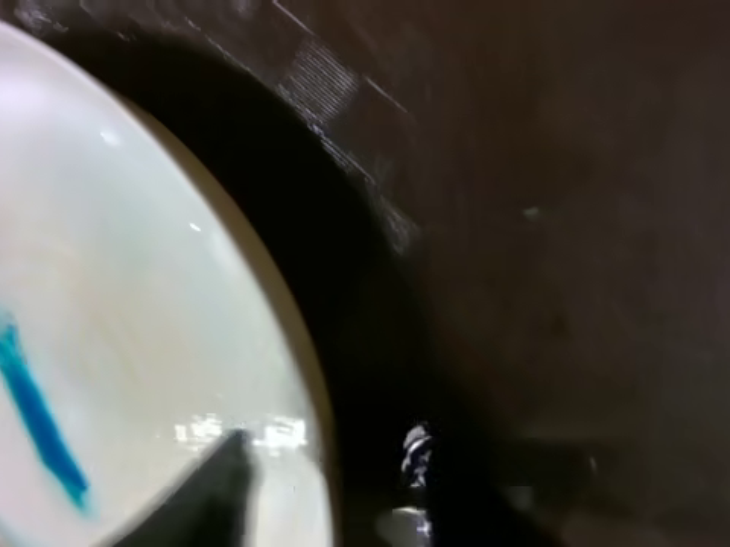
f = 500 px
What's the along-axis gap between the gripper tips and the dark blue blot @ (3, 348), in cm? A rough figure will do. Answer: 5 centimeters
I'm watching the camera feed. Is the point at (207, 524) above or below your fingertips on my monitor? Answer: below
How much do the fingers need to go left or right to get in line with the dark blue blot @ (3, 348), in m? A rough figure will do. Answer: 0.10 meters to the left
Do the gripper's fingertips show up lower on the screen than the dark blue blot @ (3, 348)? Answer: yes
